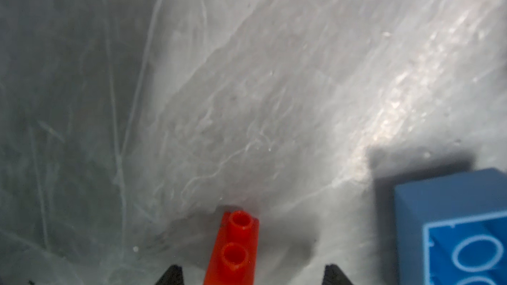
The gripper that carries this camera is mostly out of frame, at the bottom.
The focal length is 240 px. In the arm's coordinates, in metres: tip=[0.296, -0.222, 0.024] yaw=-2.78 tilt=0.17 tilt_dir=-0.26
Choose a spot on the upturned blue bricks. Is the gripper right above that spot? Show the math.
Upturned blue bricks: at (474, 260)
Going straight down, the gripper lands at: (254, 280)
Offset right in the picture ≈ 0.070 m
Offset up in the picture ≈ 0.022 m
Picture right, in the arm's axes = (cos(yaw), sin(yaw)) = (cos(-2.78), sin(-2.78)) = (-0.935, -0.354)
Picture up, in the arm's axes = (-sin(yaw), cos(yaw)) = (0.354, -0.935)
Move = offset right × picture right + offset up × picture up = 0.070 × (-0.935, -0.354) + 0.022 × (0.354, -0.935) = (-0.058, -0.045) m
New position = tip + move = (0.296, -0.222) + (-0.058, -0.045) = (0.238, -0.267) m
Length of the move = √((-0.058)² + (-0.045)²) = 0.073 m
Lined up (within 0.02 m)? 0.073 ≥ 0.02, so no
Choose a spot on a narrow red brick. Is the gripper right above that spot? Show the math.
Narrow red brick: at (230, 260)
Going straight down, the gripper lands at: (254, 280)
Offset right in the picture ≈ -0.009 m
Offset up in the picture ≈ 0.014 m
Picture right, in the arm's axes = (cos(yaw), sin(yaw)) = (cos(-2.78), sin(-2.78)) = (-0.935, -0.354)
Picture up, in the arm's axes = (-sin(yaw), cos(yaw)) = (0.354, -0.935)
Move = offset right × picture right + offset up × picture up = -0.009 × (-0.935, -0.354) + 0.014 × (0.354, -0.935) = (0.013, -0.010) m
New position = tip + move = (0.296, -0.222) + (0.013, -0.010) = (0.309, -0.232) m
Length of the move = √(0.013² + (-0.010)²) = 0.016 m
Lined up (within 0.02 m)? 0.016 < 0.02, so yes
